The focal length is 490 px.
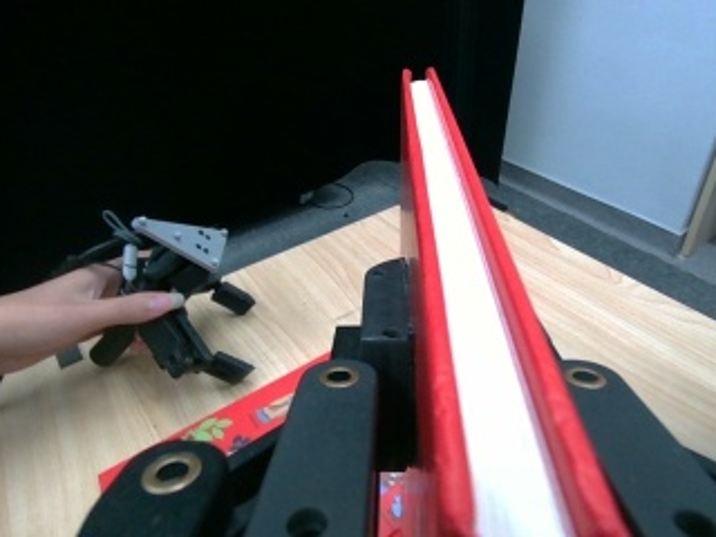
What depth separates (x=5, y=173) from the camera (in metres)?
1.195

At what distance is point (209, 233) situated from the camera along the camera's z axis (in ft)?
1.378

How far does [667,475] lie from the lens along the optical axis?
5.1cm

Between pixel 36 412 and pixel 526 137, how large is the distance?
1.782m

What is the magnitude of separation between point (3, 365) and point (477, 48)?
58.16 inches

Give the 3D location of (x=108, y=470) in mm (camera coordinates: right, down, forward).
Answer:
(-178, 146, 359)

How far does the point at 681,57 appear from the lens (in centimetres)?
126.1

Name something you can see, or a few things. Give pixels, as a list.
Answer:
- white page block (468, 336)

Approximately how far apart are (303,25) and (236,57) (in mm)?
224

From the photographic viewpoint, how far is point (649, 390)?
1.309 ft

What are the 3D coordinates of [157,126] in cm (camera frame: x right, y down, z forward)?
(-53.7, -38.4, 134.6)

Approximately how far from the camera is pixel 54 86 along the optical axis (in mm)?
1159

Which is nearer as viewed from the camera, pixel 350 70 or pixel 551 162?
pixel 350 70

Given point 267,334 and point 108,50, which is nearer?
point 267,334

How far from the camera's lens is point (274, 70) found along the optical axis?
1454mm

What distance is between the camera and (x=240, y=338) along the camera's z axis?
0.497 metres

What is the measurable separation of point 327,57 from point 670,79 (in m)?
1.007

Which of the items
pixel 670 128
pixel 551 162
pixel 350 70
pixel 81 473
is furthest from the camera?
pixel 551 162
